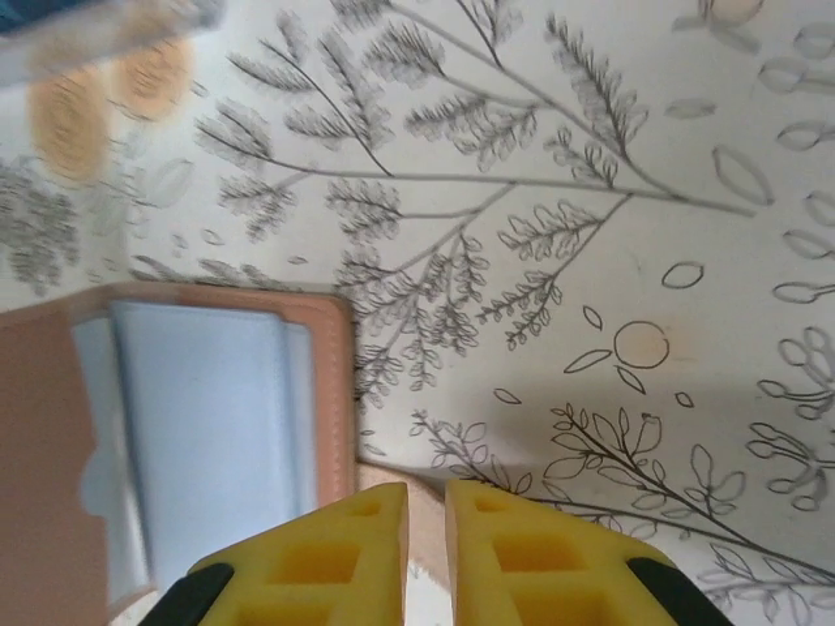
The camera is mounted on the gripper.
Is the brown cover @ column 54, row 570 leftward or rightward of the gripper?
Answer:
left
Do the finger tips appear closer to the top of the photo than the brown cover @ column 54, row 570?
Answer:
yes
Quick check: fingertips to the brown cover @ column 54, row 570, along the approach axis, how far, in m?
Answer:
0.022 meters
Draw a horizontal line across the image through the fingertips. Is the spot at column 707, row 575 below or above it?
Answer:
below
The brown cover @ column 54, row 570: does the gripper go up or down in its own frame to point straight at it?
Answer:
down
